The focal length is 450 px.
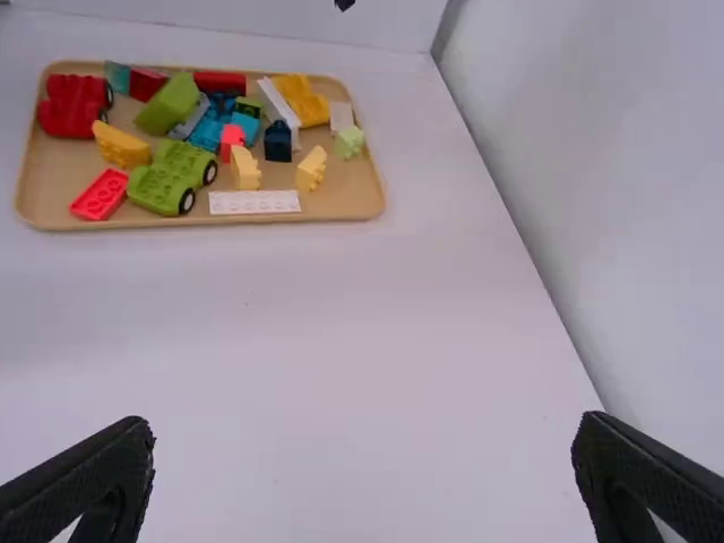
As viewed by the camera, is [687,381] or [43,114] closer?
[687,381]

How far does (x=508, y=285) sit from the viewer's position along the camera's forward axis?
1.702 ft

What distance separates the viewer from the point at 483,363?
0.451 m

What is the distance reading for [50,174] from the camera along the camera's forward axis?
0.452m

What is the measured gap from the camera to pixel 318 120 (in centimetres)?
58.0

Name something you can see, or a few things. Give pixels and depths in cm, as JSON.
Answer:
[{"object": "flat red brick", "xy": [101, 196], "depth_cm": 43.6}]

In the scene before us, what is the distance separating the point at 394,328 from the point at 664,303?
259 millimetres

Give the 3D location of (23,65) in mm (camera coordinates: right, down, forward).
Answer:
(-412, -257, 533)

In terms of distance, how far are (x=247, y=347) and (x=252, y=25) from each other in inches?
20.90

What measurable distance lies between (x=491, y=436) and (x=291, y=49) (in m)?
0.618

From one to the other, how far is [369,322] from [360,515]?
17.3cm

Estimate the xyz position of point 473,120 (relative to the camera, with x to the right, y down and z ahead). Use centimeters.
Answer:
(17.6, -24.9, 70.5)

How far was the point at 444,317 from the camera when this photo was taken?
0.472m

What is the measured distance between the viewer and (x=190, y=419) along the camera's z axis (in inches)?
14.03

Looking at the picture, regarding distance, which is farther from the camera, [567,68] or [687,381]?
[567,68]

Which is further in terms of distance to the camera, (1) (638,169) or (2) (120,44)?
(2) (120,44)

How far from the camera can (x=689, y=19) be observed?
0.388 m

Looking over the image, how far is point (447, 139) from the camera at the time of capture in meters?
0.650
